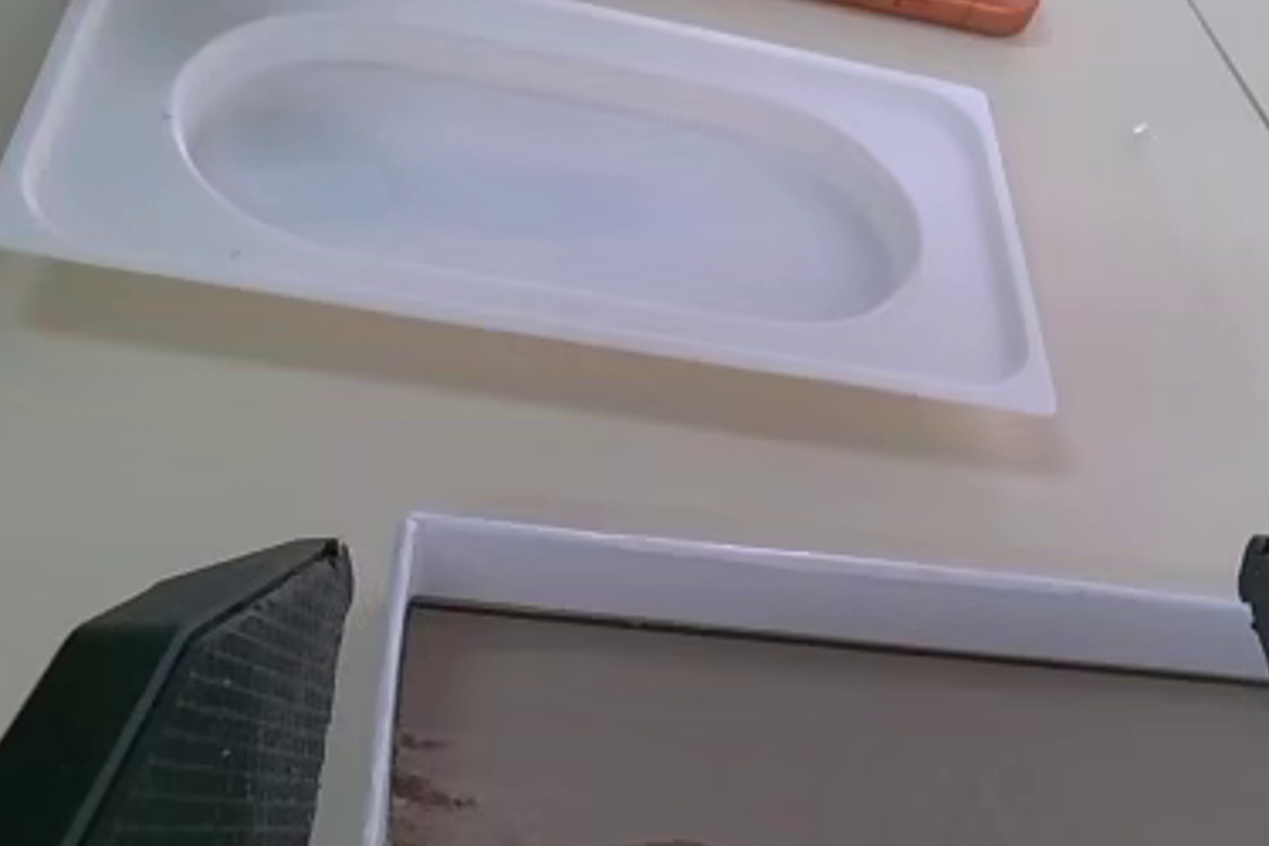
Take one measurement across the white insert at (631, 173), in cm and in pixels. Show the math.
Physical span ≈ 18.3 cm
Opposite edges: (43, 75), (1018, 238)
Span in the image = √((1018 - 43)² + (238 - 75)²) = 989 px
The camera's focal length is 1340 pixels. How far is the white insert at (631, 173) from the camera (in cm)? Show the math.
Distance = focal length · physical span / span in the image = 1340 · 18.3 / 989 = 24.8 cm
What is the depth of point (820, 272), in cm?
26.0
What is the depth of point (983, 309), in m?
0.263
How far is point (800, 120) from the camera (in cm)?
28.1
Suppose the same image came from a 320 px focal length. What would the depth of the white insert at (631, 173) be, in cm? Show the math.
Distance = focal length · physical span / span in the image = 320 · 18.3 / 989 = 5.9 cm
